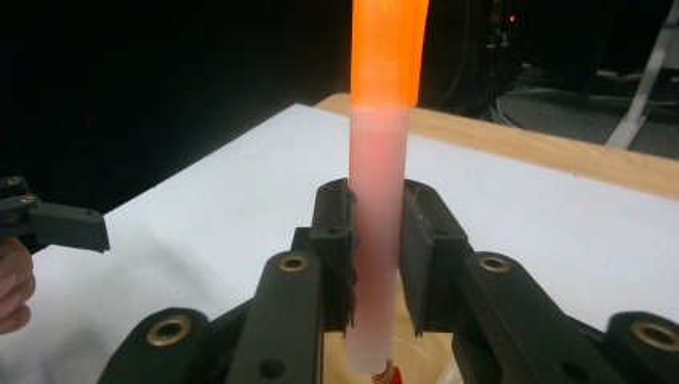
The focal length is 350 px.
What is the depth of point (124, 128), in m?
0.783
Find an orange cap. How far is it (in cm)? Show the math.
Location: (389, 20)
Opposite edges: (353, 52), (420, 52)
Size in pixels = 420 - 353 = 67 px
True size ≈ 1.6 cm
Distance = focal length · true size / size in pixels = 350 · 1.6 / 67 = 8.4 cm
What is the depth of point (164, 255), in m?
0.335
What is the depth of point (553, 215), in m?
0.296
